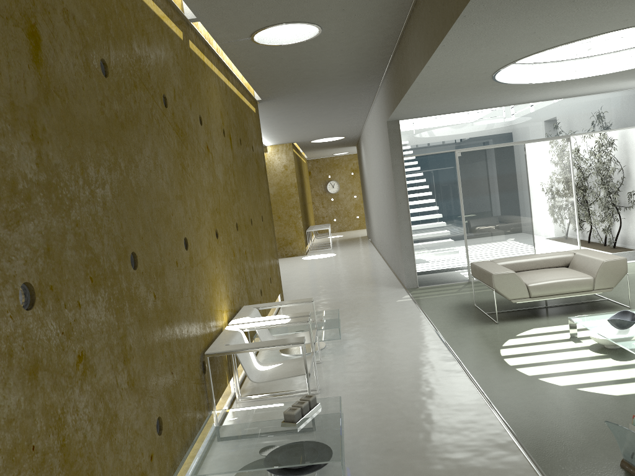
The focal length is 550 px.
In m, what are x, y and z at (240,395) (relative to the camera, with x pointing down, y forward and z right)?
(1.38, 4.82, -0.67)

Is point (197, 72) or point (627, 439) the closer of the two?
point (627, 439)

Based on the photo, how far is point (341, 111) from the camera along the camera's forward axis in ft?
36.5

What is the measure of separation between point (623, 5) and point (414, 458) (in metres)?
3.36

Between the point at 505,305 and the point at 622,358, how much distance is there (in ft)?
7.79

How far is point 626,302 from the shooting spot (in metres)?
6.37

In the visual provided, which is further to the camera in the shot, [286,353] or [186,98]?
[286,353]

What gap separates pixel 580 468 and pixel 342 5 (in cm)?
398

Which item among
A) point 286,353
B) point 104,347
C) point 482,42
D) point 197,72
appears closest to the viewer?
point 104,347

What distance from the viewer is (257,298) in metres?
6.57

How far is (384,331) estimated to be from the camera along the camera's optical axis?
6.42m

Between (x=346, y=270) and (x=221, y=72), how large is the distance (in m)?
6.55

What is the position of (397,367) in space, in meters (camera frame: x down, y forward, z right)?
(1.20, 5.11, 0.74)

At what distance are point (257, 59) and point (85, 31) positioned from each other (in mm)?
3803

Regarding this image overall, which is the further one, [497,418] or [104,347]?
[497,418]

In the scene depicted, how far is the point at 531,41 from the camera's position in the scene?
453 centimetres

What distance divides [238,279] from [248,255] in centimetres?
82

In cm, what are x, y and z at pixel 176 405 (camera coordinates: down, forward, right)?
(99, 326, -84)

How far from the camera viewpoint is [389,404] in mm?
4254

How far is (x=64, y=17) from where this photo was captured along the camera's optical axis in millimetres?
2429

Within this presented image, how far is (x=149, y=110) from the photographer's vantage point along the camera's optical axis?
345 centimetres

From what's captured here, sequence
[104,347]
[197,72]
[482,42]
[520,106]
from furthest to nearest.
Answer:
1. [520,106]
2. [197,72]
3. [482,42]
4. [104,347]

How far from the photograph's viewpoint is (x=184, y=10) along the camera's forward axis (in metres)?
4.69
